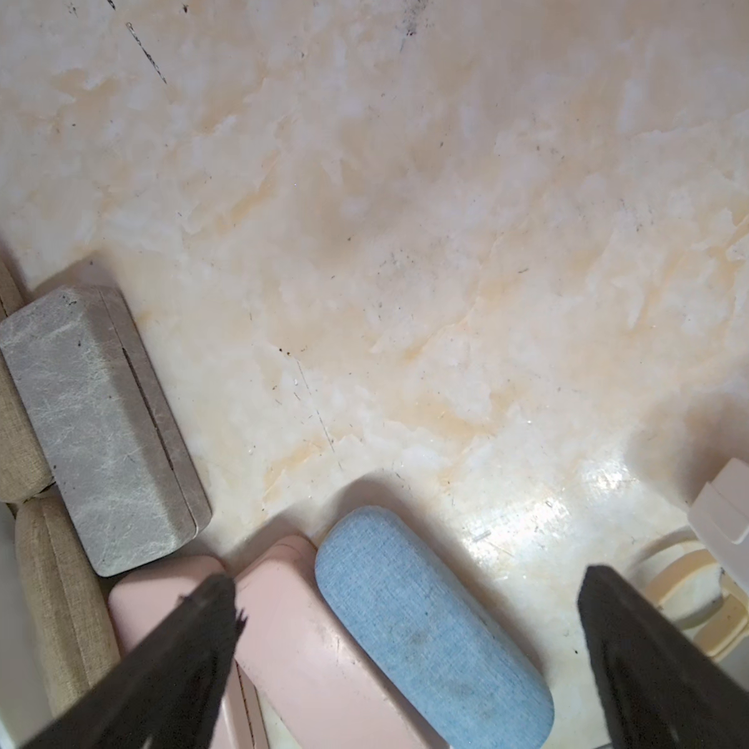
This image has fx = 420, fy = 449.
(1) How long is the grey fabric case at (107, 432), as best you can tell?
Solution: My estimate is 16.3 cm.
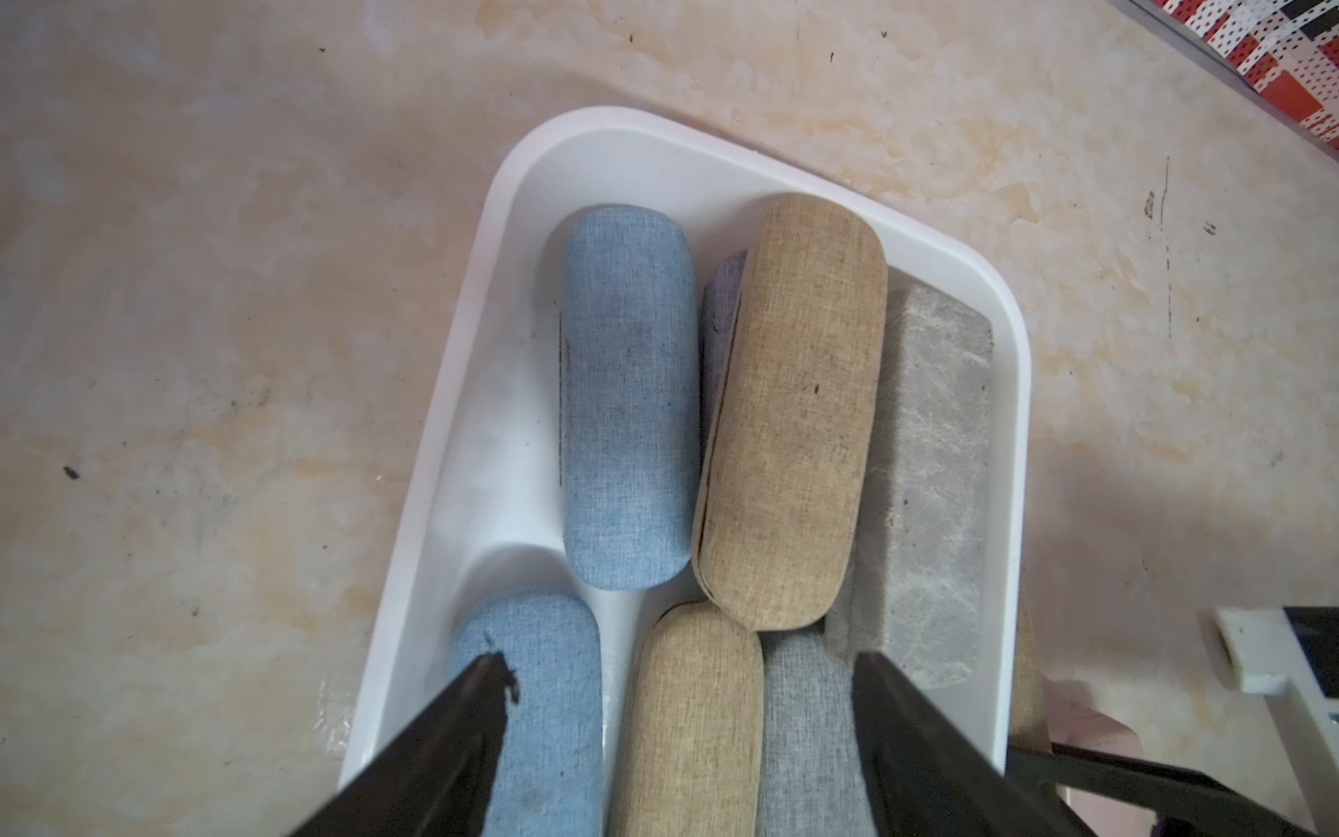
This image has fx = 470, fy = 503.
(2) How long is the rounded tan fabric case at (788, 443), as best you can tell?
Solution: My estimate is 16.2 cm.
